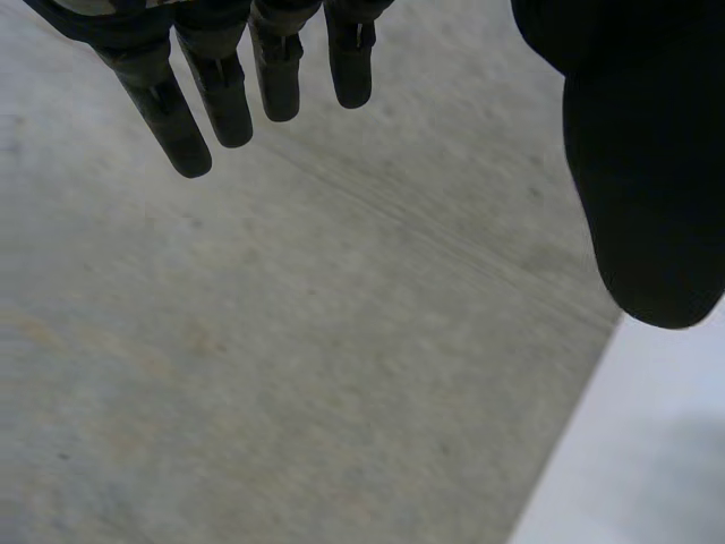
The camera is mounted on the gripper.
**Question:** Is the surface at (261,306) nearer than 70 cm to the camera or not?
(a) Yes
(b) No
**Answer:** (a)

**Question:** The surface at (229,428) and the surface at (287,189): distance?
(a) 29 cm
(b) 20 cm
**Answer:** (a)

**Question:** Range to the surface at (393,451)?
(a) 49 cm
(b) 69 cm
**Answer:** (a)

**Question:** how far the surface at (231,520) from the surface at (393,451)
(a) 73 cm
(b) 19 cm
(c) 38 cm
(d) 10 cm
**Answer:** (b)

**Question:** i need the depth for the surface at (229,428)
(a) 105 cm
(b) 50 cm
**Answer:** (b)

